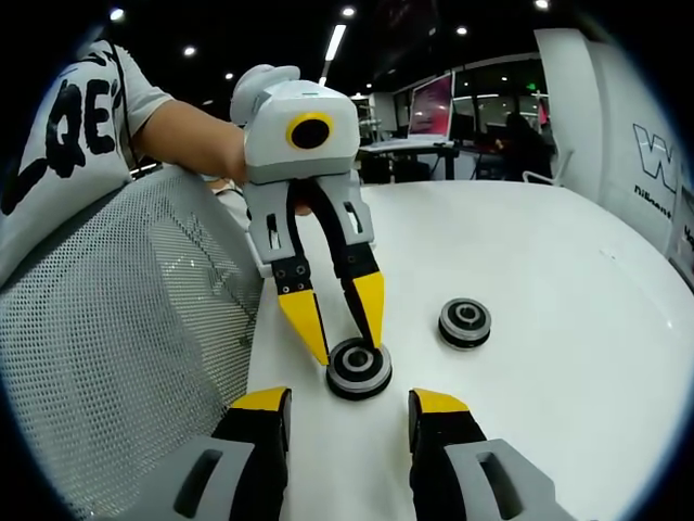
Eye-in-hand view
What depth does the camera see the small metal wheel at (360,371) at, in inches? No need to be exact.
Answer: Roughly 5 inches.
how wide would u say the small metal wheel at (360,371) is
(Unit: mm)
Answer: I'd say 41 millimetres.
